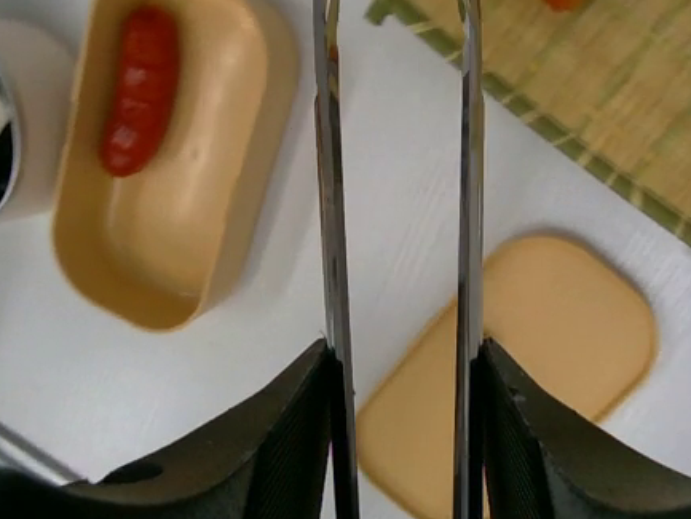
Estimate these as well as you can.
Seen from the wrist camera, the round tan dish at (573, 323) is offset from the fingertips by 3.3 in to the right.
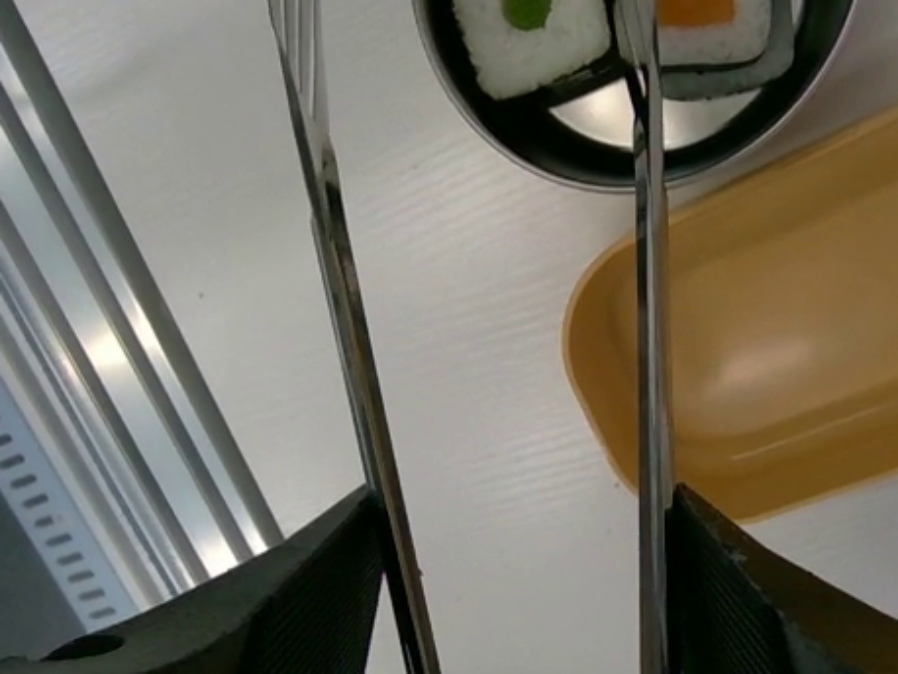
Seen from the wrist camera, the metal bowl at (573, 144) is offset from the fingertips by 0.5 in to the right.
